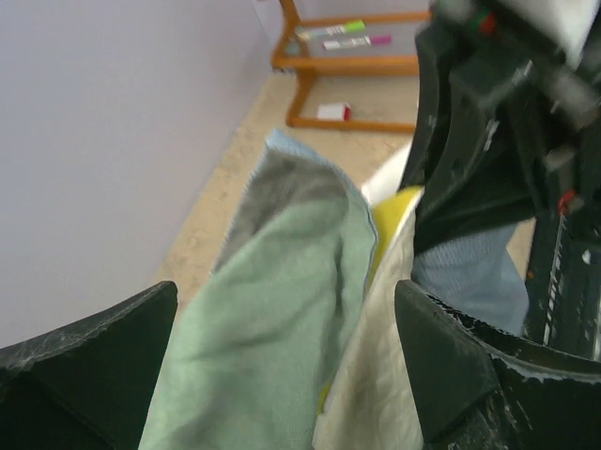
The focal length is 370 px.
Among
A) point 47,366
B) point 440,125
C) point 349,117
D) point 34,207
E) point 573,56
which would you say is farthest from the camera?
point 349,117

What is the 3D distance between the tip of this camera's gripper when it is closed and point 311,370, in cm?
3.7

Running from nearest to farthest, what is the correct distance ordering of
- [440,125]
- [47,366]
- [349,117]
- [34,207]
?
[47,366]
[440,125]
[34,207]
[349,117]

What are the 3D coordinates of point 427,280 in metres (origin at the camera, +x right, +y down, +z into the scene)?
(0.076, 0.033, 0.225)

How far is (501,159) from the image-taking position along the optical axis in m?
0.167

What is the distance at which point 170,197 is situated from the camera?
82.2 centimetres

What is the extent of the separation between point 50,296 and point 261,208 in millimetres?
627

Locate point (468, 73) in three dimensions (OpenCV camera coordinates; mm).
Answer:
(57, -54, 126)

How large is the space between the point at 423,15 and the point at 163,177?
0.630 metres

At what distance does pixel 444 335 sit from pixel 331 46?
0.770m

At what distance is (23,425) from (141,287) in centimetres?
80.3

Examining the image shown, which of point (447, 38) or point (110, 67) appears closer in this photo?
point (447, 38)

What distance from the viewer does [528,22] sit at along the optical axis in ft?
0.384

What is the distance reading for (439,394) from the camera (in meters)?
0.101

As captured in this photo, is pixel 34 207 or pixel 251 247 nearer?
pixel 251 247

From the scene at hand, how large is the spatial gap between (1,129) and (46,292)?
0.276 meters

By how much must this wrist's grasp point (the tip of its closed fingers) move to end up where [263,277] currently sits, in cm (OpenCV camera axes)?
(-1.1, -0.2, 2.3)

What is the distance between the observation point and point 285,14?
77.4cm

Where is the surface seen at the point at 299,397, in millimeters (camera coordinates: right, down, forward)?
(-3, 70, 151)

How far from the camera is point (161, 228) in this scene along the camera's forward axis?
81.5 centimetres

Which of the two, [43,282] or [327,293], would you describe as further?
[43,282]

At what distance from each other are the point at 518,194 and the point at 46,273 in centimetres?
71.3

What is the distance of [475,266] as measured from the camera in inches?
9.43

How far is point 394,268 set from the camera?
17.2 cm

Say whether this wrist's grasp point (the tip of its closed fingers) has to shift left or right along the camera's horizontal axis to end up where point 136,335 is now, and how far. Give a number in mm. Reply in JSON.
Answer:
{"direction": "left", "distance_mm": 43}

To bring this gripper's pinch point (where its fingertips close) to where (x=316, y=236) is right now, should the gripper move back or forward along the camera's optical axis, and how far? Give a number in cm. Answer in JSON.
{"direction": "forward", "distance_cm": 3.2}

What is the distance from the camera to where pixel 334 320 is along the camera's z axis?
165 mm
